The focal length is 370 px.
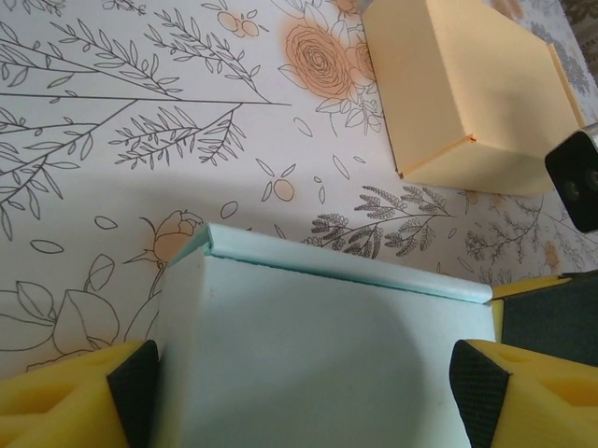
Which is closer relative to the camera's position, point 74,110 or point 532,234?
point 74,110

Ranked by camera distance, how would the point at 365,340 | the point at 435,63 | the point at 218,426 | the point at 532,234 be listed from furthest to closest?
the point at 532,234
the point at 435,63
the point at 365,340
the point at 218,426

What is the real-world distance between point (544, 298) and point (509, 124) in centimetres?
9.6

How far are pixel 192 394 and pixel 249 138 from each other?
0.328 feet

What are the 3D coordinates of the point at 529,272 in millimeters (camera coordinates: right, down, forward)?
(148, 31, 234)

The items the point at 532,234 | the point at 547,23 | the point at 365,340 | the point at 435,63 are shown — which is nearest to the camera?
the point at 365,340

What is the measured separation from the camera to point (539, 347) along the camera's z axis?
12.2 centimetres

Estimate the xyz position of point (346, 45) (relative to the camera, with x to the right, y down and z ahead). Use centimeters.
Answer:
(2.4, -9.7, 19.5)

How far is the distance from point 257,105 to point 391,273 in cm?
9.0

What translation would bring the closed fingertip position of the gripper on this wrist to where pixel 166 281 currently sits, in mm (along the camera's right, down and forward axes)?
(-41, -18, 12)

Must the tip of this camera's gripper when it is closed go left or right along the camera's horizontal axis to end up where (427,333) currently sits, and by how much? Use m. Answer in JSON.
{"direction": "right", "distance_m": 0.035}

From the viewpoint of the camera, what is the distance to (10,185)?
96 mm

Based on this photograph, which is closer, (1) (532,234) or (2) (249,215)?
(2) (249,215)

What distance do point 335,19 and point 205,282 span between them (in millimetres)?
179

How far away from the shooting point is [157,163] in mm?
120

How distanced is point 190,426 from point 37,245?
66 mm

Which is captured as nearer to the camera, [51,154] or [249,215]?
[51,154]

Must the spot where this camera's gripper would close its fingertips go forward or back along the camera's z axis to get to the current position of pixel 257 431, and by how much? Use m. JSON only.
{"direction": "back", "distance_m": 0.021}

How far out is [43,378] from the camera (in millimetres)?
72

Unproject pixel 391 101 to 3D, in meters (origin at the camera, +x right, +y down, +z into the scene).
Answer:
(0.047, -0.065, 0.190)

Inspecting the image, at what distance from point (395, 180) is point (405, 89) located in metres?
0.05

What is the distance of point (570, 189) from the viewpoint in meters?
0.17

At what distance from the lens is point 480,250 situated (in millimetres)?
210

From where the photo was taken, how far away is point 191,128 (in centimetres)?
13.0

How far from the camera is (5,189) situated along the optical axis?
3.75 inches

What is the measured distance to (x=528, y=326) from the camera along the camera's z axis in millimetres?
124

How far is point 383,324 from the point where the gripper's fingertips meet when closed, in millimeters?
22
